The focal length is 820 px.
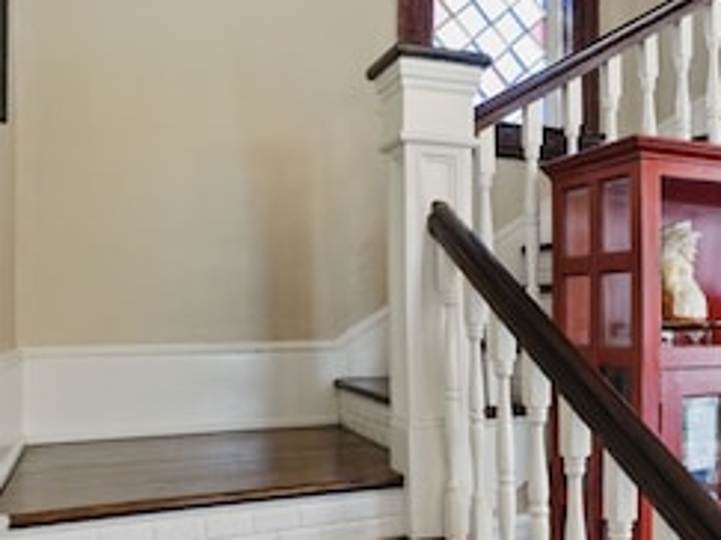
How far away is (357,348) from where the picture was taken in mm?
3050

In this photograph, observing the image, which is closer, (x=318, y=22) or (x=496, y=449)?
(x=496, y=449)

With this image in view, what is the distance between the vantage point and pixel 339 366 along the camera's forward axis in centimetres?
302

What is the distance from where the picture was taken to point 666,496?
1126 millimetres

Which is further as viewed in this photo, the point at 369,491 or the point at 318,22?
the point at 318,22

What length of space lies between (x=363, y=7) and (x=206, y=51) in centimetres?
61

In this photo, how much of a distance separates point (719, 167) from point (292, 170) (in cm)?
165

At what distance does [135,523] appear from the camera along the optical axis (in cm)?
179

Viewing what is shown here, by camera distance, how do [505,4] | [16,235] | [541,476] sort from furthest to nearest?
[505,4] > [16,235] > [541,476]

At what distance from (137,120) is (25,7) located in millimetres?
439

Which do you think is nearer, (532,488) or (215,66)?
(532,488)

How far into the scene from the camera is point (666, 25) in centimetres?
228

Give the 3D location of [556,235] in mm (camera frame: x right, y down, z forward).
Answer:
(506, -86, 2016)

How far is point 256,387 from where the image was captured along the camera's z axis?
292cm

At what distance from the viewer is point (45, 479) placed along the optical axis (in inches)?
82.6

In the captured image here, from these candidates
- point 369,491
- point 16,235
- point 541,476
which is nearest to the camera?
point 541,476

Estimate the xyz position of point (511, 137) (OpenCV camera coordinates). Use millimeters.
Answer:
(632, -532, 3267)

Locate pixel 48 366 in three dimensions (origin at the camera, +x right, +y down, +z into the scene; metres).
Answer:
(-0.92, 0.31, 2.74)

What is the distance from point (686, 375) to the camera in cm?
171

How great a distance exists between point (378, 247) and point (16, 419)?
1288mm

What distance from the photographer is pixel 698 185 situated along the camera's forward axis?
1984 millimetres

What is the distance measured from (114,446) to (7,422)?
1.18ft

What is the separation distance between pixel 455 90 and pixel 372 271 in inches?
50.8
